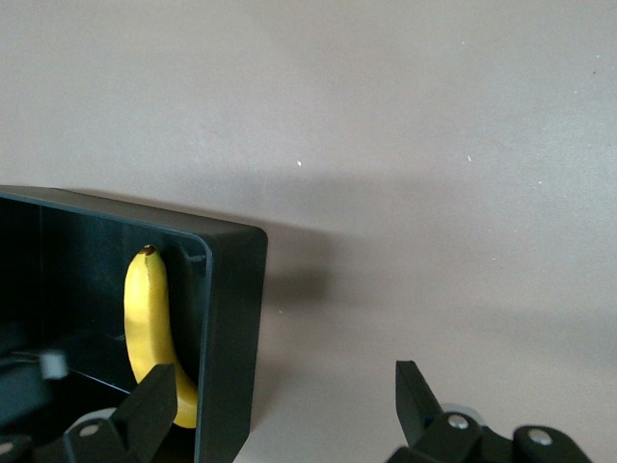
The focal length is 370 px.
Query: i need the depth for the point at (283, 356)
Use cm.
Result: 35.2 cm or so.
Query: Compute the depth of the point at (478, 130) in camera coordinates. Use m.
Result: Depth: 0.267 m.
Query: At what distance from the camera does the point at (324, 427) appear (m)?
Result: Estimated at 0.347 m.
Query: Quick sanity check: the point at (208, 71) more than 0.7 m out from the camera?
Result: No
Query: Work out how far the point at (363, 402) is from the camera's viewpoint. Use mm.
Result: Estimated at 329 mm.
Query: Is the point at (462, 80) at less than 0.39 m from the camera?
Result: Yes
